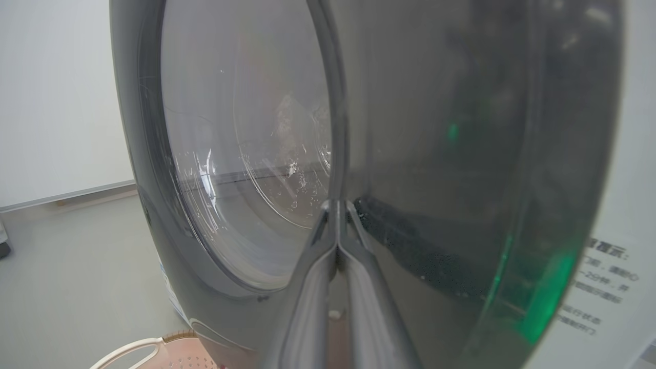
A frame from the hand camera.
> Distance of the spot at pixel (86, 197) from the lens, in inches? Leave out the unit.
37.5
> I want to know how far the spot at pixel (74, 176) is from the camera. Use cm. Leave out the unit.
89.6
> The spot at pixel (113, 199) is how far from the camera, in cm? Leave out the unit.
101.7
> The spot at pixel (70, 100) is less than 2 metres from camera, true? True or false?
True.
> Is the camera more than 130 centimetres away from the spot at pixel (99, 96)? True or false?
False.
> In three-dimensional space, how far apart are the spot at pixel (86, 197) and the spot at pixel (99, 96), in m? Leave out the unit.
0.389
